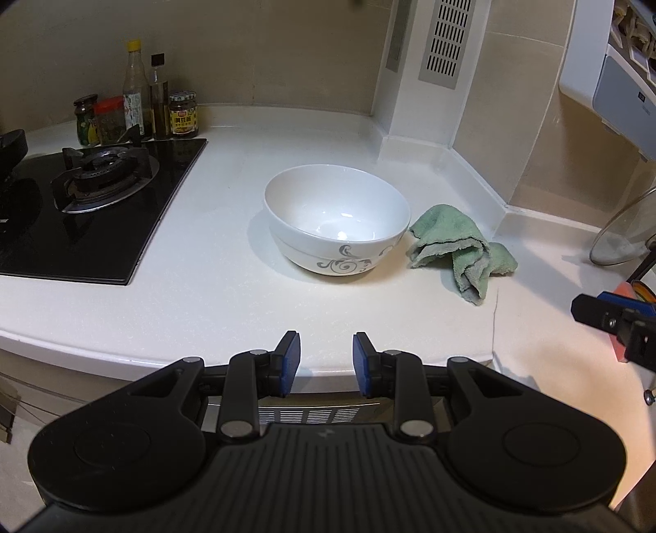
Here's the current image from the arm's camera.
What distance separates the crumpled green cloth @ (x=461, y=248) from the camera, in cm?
32.3 cm
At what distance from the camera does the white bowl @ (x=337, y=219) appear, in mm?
397 mm
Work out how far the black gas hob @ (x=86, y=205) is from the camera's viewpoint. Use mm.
357 mm
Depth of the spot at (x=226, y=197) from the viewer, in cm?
43.2 cm
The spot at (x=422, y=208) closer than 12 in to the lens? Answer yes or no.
no
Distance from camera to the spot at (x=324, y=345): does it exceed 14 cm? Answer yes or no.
yes
